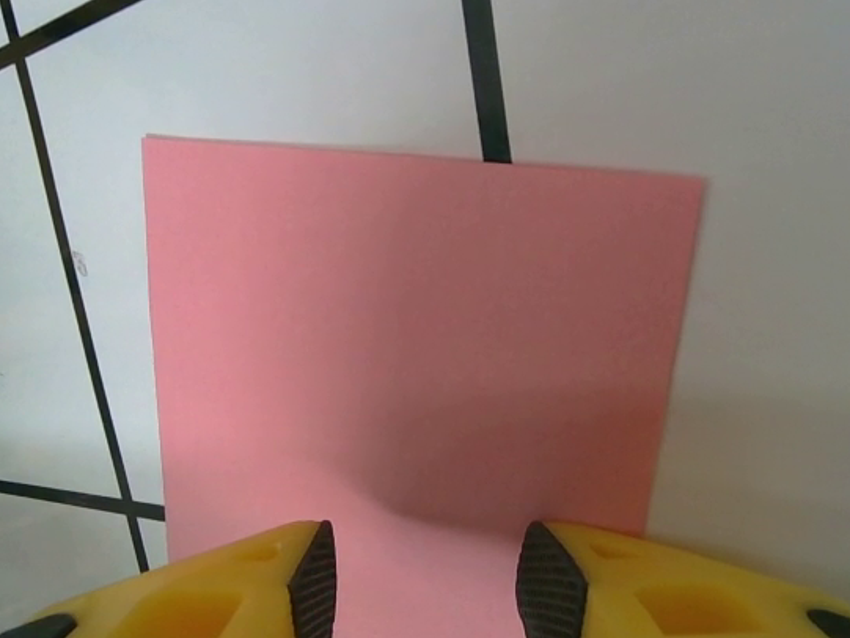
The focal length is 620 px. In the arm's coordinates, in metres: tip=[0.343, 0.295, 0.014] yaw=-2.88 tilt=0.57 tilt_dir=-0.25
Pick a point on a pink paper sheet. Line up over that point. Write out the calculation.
Pink paper sheet: at (415, 352)
Spot straight below the gripper: (453, 533)
Error right in the picture ≈ -0.006 m
Error up in the picture ≈ 0.028 m
Picture right, in the arm's axes = (cos(yaw), sin(yaw)) = (cos(-2.88), sin(-2.88)) = (-0.966, -0.259)
Picture up, in the arm's axes = (-sin(yaw), cos(yaw)) = (0.259, -0.966)
Move = error right × picture right + error up × picture up = -0.006 × (-0.966, -0.259) + 0.028 × (0.259, -0.966) = (0.013, -0.025) m
Goal = tip + move = (0.343, 0.295) + (0.013, -0.025) = (0.356, 0.270) m
Length of the move = √(0.013² + (-0.025)²) = 0.028 m
Lined up already (within 0.02 m)? 0.028 ≥ 0.02, so no
